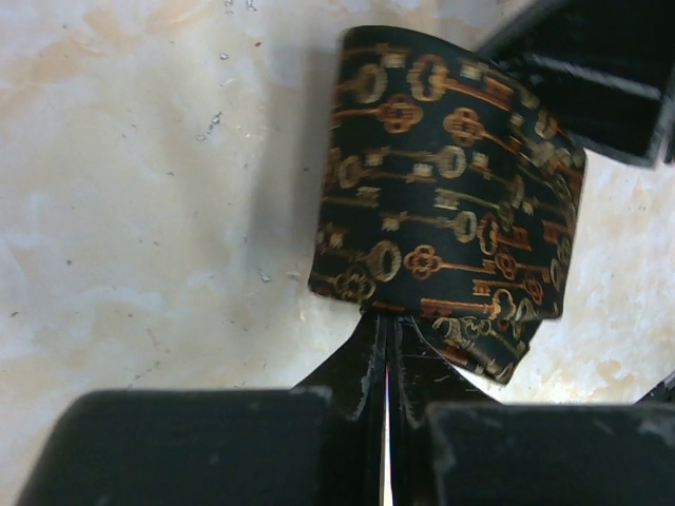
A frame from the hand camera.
<question>Kindly provide the distance between the surface at (20, 286) and the surface at (429, 385). Measure in cm. Leave out the unit.</question>
<answer>11.3</answer>
<question>Tell me if the surface at (429, 385) is nearer to the camera than 20 centimetres. (Y/N)</question>
<answer>Y</answer>
<question>Does the camera see the surface at (180, 104) from a shorter distance than the surface at (315, 187)? (Y/N)</question>
<answer>Y</answer>
<question>Length of the straight line joining the surface at (559, 132) and the surface at (501, 129), in cm? Leave out the unit.</question>
<answer>3.0</answer>
